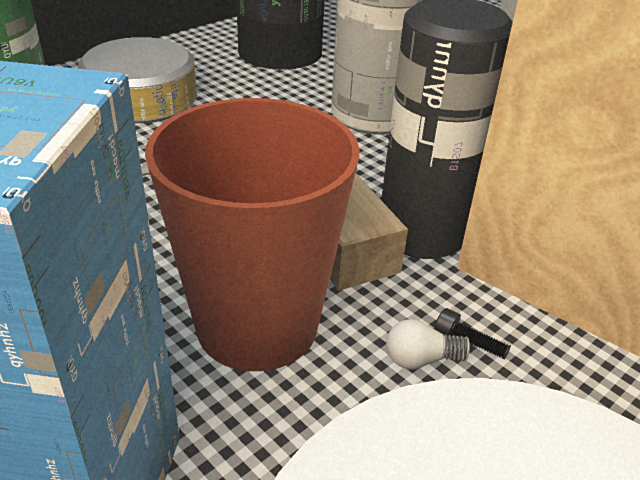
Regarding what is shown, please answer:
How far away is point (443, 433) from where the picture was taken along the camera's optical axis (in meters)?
0.277

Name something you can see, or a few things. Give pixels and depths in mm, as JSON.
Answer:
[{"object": "bolt", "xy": [475, 338], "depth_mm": 322}]

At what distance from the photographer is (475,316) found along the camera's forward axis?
1.139 ft

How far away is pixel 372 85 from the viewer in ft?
1.528

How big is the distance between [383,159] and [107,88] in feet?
1.022

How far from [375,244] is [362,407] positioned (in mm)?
96

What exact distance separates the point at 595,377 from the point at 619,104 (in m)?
0.129

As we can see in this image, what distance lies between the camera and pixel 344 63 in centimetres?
46.9

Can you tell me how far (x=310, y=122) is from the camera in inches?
11.83

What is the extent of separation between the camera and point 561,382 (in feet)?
1.033

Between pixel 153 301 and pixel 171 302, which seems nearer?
pixel 153 301

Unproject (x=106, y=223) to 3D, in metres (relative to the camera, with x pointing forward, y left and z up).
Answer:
(0.177, 0.057, 0.004)

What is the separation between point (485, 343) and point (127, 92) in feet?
0.691

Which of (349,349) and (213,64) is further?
(213,64)

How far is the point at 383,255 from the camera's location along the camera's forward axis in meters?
0.355

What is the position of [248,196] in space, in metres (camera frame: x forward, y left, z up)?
(0.327, 0.035, 0.021)

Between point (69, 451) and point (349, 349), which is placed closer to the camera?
point (69, 451)

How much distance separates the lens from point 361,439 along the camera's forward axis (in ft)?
0.887
